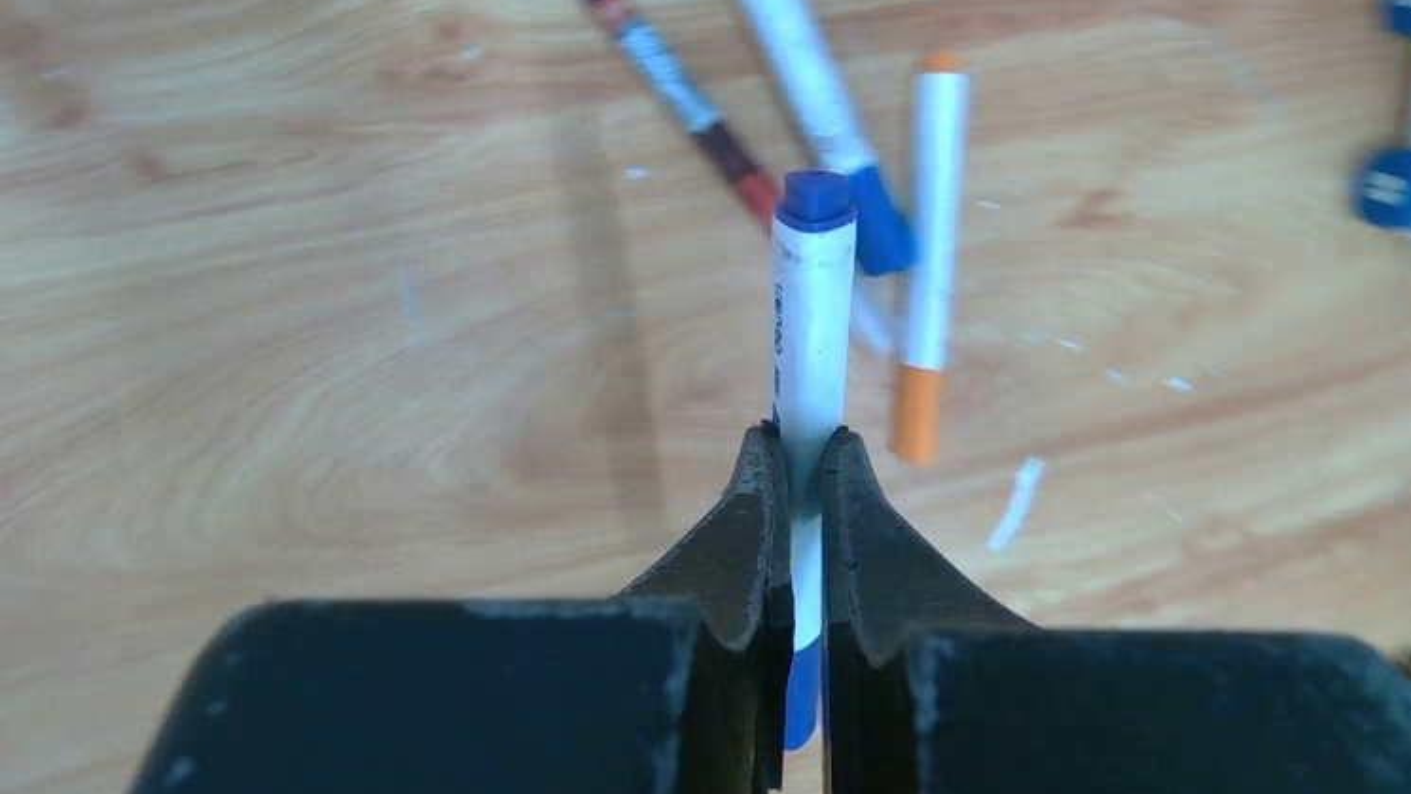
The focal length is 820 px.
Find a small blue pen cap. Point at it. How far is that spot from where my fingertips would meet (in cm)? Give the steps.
Where the fingertips would meet: at (810, 450), depth ≈ 14.9 cm
Small blue pen cap: at (883, 228), depth ≈ 23.3 cm
Ahead = object depth - fingertip depth = 23.3 - 14.9 = 8.4 cm
Right of the fingertips ≈ 2.0 cm
Down from the fingertips ≈ -5.3 cm
Total distance = sqrt(ahead^2 + right^2 + down^2) = sqrt(8.4^2 + 2.0^2 + (-5.3)^2) = 10.1 cm
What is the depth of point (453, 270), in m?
0.22
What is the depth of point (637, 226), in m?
0.23
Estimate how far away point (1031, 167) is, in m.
0.26
